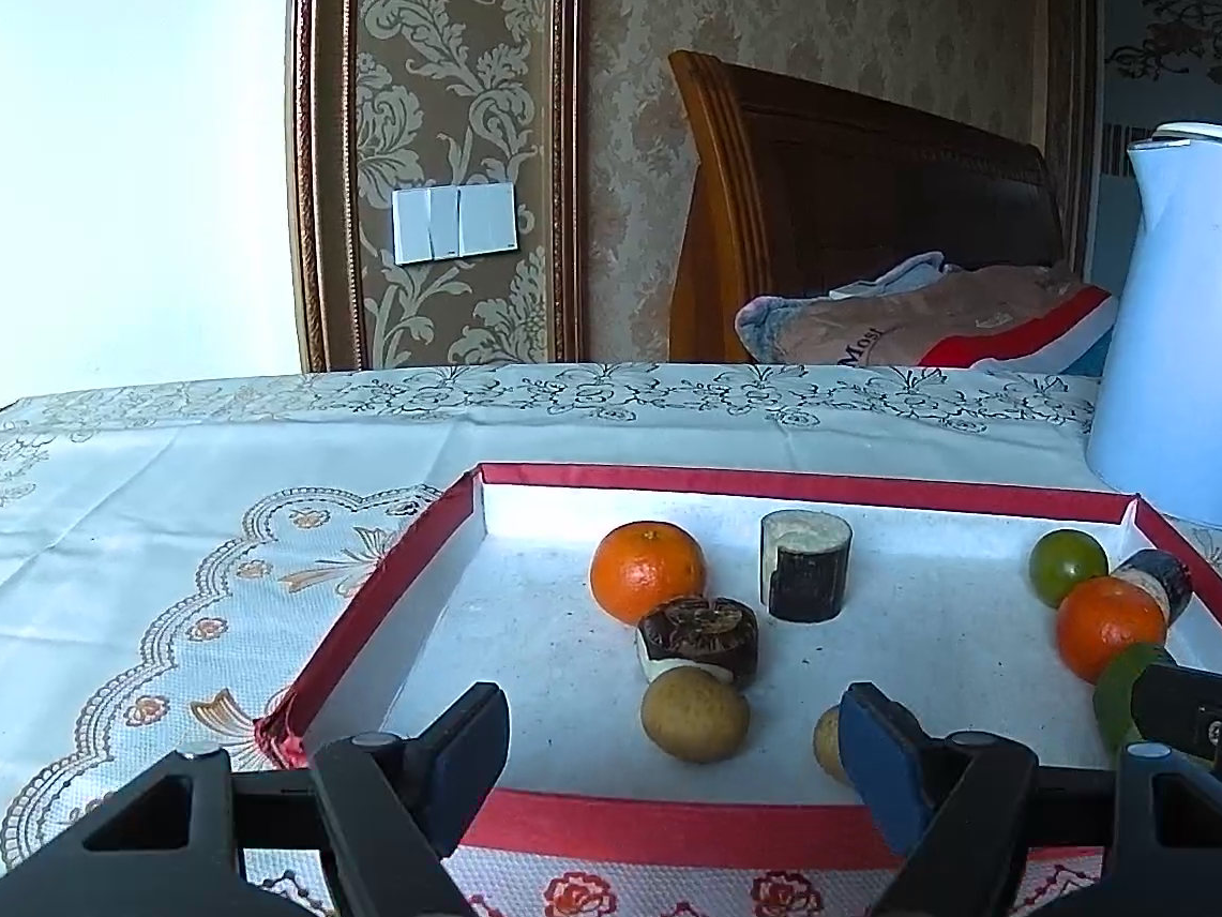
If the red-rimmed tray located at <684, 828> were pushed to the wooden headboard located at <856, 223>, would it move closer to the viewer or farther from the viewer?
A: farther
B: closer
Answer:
A
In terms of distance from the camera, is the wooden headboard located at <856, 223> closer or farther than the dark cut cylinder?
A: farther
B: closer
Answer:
A
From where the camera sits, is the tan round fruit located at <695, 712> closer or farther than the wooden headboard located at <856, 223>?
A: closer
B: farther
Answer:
A
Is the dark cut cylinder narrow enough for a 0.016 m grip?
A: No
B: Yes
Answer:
A
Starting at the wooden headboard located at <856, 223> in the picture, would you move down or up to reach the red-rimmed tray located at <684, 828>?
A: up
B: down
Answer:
B
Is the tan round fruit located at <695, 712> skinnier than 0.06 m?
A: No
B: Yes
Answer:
B
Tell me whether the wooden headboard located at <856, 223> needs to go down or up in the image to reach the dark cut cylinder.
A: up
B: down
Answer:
B
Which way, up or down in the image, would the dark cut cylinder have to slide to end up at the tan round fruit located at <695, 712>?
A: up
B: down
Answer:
B
